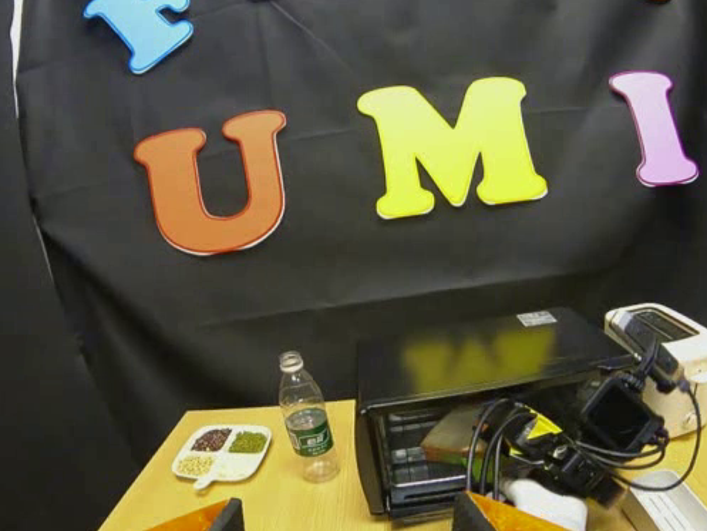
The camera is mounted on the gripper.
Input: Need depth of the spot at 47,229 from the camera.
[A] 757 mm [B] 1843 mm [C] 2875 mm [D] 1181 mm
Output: [A] 757 mm
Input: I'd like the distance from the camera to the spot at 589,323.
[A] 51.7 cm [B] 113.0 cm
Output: [A] 51.7 cm
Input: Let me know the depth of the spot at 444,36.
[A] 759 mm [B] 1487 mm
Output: [A] 759 mm
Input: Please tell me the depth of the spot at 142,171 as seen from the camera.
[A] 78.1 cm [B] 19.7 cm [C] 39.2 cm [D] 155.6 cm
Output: [A] 78.1 cm
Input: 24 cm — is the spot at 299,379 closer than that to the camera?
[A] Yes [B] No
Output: [B] No
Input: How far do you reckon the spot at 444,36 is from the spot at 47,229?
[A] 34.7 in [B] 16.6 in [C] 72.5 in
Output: [A] 34.7 in
